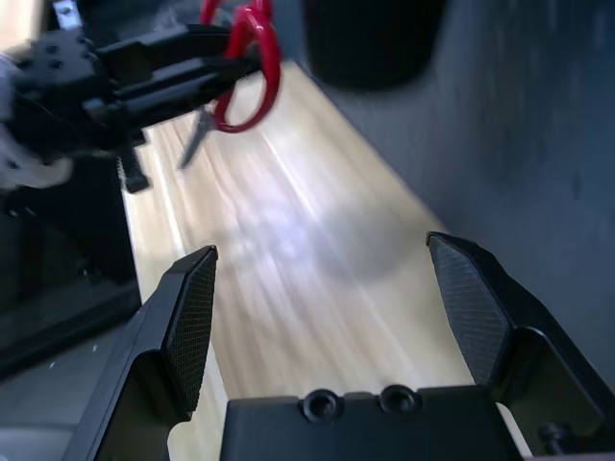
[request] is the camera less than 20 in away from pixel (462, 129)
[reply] yes
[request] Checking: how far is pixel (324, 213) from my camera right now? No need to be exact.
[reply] 16 in
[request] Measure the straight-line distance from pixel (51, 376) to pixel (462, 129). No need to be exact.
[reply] 42 in
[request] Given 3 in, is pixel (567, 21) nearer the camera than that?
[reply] no
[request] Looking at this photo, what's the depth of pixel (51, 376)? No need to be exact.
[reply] 36 in
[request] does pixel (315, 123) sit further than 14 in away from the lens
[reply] yes
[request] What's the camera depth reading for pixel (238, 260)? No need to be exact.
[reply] 16 in
